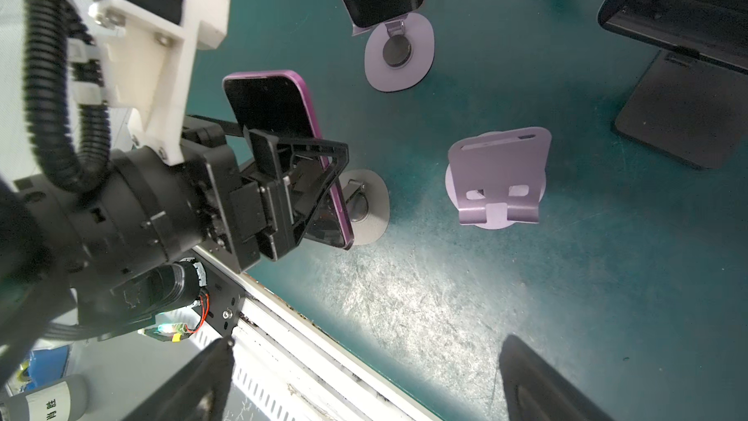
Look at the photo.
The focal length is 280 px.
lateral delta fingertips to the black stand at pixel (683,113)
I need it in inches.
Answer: Should be 9.5 in right.
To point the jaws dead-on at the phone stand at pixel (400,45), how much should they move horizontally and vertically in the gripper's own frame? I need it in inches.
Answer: Move 1.6 in right and 3.4 in up.
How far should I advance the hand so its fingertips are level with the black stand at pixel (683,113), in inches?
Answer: 5.8 in along the approach axis.
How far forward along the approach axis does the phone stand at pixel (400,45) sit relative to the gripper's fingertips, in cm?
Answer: About 28.3 cm, forward only.
